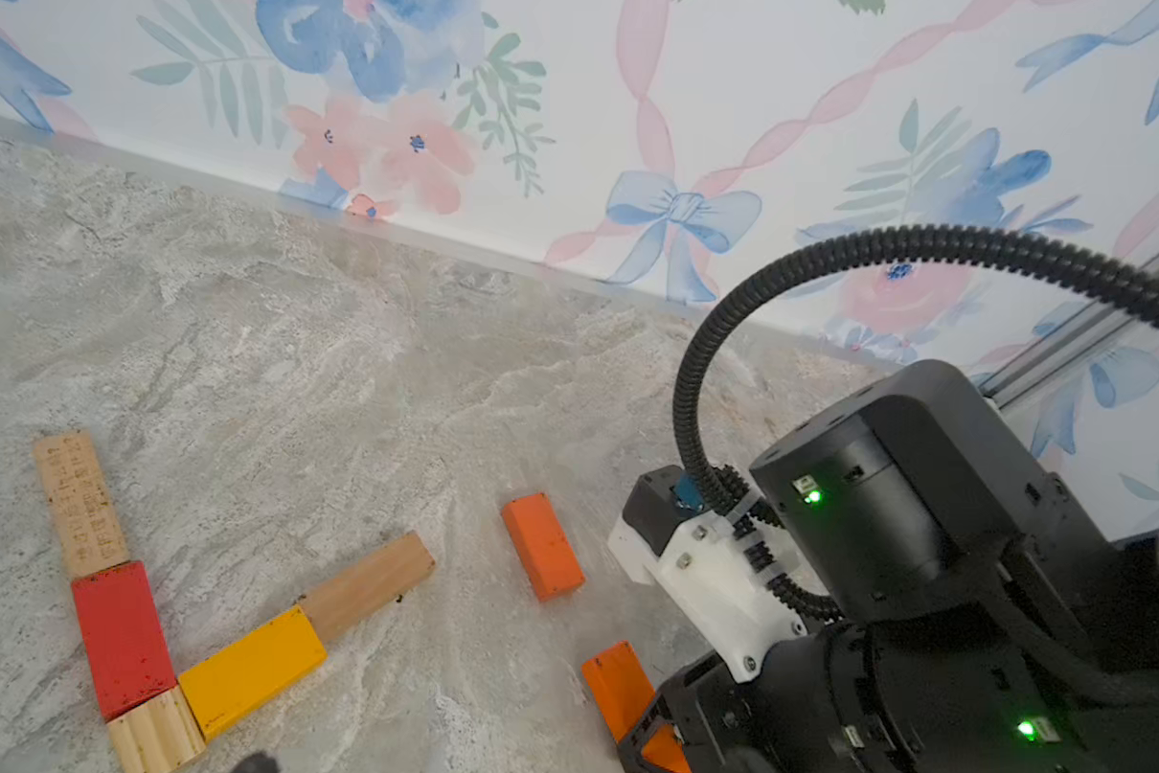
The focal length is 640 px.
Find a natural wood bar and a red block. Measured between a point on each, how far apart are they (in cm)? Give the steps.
Natural wood bar: at (82, 501), depth ≈ 31.1 cm
Red block: at (121, 641), depth ≈ 28.5 cm
Gap across the image ≈ 6.4 cm
Depth gap = 31.1 - 28.5 = 2.6 cm
Straight-line distance = √(gap across the image² + depth gap²) = √(6.4² + 2.6²) = 6.9 cm
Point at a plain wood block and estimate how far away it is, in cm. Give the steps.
Location: (365, 571)
Opposite edges: (311, 623), (426, 546)
Size in pixels = √((426 - 311)² + (623 - 546)²) = 138 px
Physical size ≈ 7.1 cm
Depth = focal length × physical size / size in pixels = 640 × 7.1 / 138 = 32.9 cm
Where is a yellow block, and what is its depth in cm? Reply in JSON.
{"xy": [253, 671], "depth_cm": 29.8}
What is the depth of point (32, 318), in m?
0.369
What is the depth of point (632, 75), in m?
0.481
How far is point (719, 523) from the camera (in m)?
0.279
